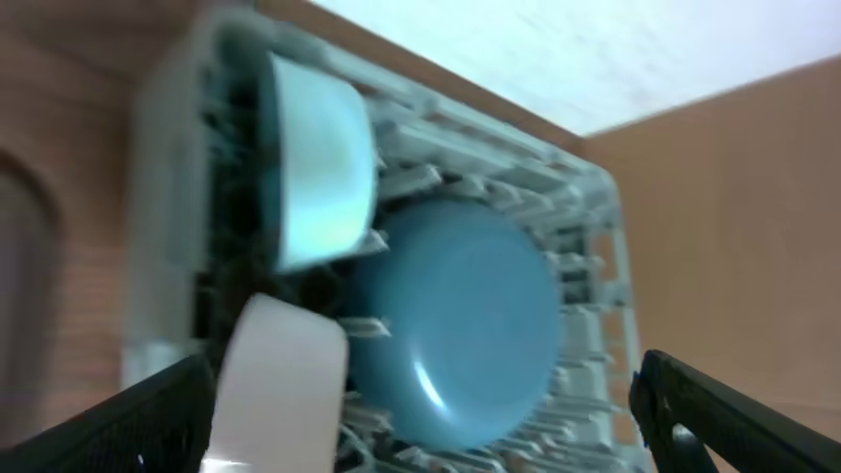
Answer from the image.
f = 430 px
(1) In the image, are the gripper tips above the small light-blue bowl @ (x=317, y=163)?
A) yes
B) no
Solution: B
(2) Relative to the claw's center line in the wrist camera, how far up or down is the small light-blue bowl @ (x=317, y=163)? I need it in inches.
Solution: up by 0.8 in
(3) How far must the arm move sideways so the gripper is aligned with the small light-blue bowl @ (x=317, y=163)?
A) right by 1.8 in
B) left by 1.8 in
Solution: B
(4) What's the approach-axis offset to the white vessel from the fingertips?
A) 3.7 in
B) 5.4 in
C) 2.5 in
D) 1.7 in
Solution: C
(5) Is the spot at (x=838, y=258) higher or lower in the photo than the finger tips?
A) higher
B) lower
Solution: A
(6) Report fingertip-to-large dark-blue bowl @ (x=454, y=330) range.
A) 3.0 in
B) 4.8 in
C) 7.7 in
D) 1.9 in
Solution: C
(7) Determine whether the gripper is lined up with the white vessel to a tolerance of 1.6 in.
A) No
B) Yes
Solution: A
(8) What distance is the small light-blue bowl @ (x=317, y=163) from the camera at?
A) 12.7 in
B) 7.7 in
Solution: B
